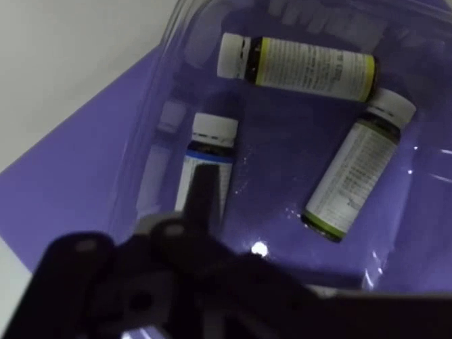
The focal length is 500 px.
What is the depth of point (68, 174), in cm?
26.0
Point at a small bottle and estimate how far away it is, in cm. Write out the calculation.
Pixel: (369, 146)
Opposite edges: (318, 231), (399, 95)
Size in the image = √((399 - 318)² + (231 - 95)²) = 158 px
True size ≈ 7.9 cm
Depth = focal length · true size / size in the image = 500 · 7.9 / 158 = 25.0 cm
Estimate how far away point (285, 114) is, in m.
0.264
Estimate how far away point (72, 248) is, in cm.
10.4
